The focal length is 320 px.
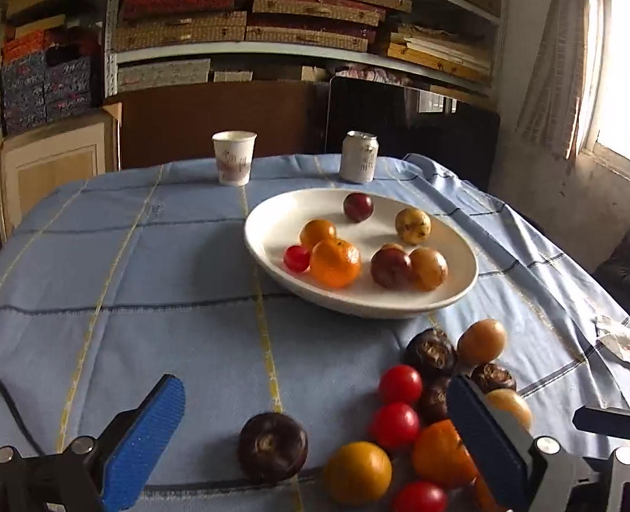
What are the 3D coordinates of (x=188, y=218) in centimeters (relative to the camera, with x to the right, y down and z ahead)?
(-17.0, -5.4, 41.1)

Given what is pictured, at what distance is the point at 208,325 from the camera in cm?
25.3

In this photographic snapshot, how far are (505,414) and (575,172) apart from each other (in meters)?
1.66

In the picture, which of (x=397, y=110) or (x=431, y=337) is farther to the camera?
(x=397, y=110)

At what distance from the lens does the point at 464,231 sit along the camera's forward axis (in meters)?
0.47

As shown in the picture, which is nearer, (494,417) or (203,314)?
(494,417)

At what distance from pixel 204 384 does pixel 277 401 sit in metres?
0.05

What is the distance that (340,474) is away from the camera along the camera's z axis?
0.14m

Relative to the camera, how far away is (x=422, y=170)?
707 millimetres

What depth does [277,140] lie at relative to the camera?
51.18 inches

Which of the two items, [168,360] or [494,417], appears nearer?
[494,417]

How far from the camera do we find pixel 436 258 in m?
0.30

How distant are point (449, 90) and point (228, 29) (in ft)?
3.49

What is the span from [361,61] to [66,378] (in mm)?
1507

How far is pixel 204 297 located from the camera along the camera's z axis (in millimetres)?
281

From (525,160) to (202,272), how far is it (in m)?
1.71

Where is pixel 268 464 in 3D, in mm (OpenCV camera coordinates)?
(-25, 111, 145)

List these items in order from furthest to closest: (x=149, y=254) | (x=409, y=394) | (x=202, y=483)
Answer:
(x=149, y=254), (x=409, y=394), (x=202, y=483)

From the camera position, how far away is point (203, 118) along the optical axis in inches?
46.10

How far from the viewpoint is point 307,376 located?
22.1cm

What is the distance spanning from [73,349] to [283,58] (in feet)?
4.63

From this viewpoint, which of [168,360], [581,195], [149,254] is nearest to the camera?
[168,360]

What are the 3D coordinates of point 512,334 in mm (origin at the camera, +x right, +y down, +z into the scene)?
(203, 76, 279)
